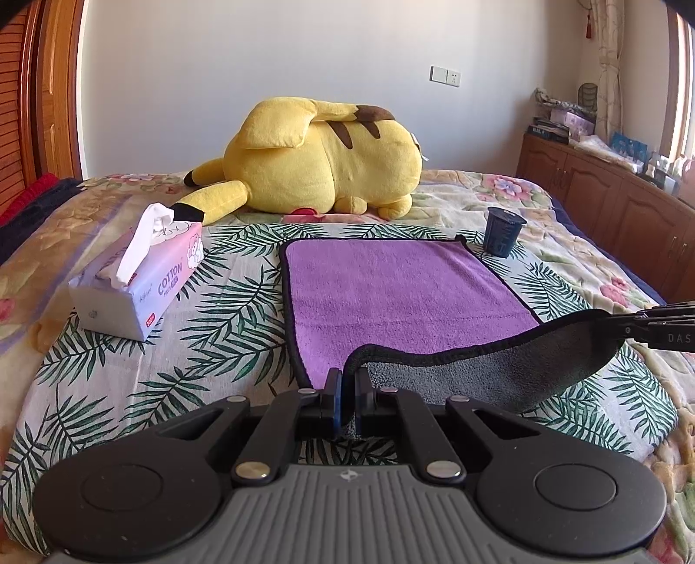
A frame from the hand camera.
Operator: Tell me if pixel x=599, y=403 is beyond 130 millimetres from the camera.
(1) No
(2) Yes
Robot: 2
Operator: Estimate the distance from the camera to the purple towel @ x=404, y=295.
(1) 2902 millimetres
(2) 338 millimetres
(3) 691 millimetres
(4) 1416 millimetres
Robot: 2
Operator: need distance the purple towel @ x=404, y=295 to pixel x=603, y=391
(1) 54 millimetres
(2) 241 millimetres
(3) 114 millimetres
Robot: 2
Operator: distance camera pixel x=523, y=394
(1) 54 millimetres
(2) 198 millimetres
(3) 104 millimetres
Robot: 2
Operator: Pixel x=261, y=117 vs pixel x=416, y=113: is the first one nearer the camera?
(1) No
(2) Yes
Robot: 2
